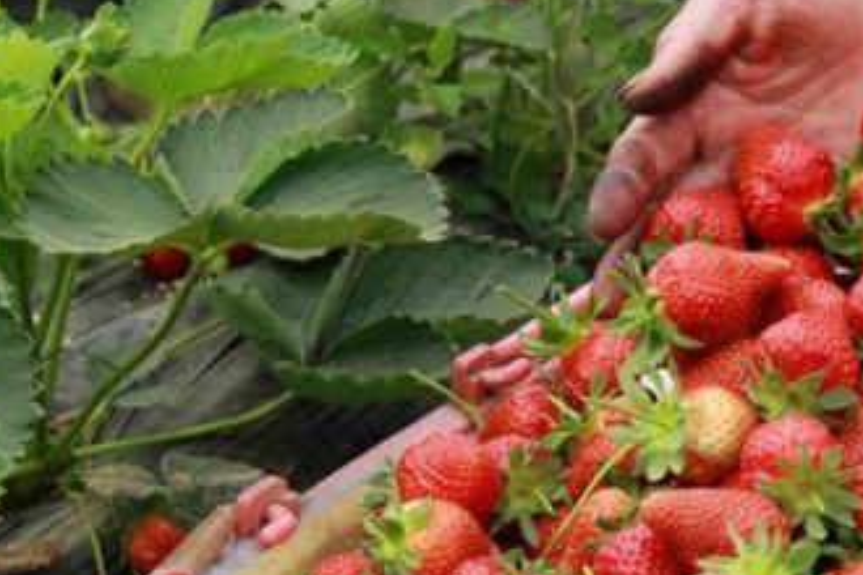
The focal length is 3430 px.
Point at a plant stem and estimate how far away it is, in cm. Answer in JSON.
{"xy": [186, 429], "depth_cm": 132.8}
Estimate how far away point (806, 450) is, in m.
1.07
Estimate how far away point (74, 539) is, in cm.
127.1
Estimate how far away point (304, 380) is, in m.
1.28
